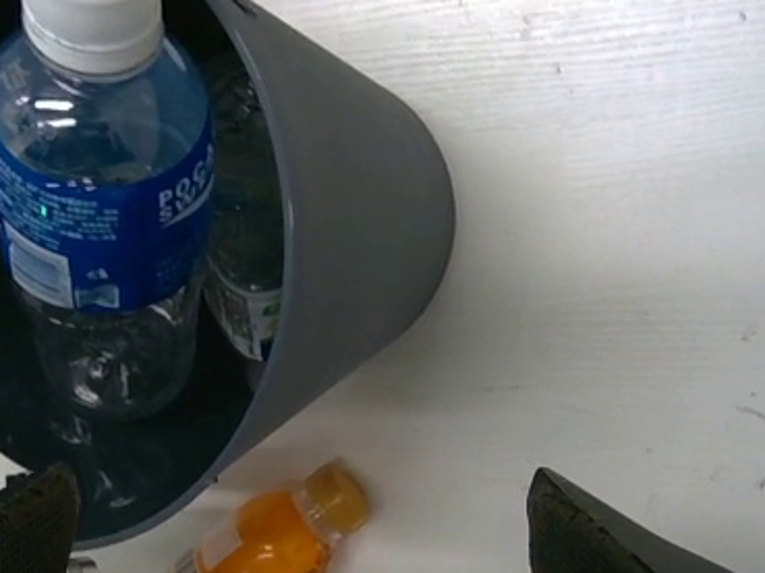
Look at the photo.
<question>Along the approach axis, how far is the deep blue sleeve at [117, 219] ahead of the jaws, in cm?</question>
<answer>8.8 centimeters</answer>
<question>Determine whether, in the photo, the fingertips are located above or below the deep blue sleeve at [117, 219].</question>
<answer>below</answer>
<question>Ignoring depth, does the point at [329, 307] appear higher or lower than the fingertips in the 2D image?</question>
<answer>higher</answer>
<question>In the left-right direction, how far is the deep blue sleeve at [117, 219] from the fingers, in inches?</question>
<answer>2.0 inches to the left</answer>
